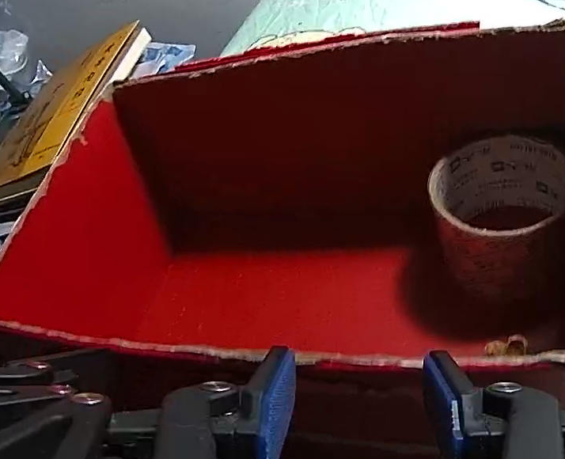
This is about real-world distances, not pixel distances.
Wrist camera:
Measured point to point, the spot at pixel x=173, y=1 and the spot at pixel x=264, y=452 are 79 centimetres apart.
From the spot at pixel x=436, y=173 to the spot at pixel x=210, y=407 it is 25 centimetres.
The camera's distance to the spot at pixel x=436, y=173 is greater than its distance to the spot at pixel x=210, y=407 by 22 centimetres.
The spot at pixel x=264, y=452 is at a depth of 10 centimetres.
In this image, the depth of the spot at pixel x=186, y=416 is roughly 9 centimetres.
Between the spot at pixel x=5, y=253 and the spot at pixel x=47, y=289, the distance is 4 centimetres.
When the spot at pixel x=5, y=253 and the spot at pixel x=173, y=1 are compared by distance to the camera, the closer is the spot at pixel x=5, y=253.
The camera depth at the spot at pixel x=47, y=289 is 33 centimetres.
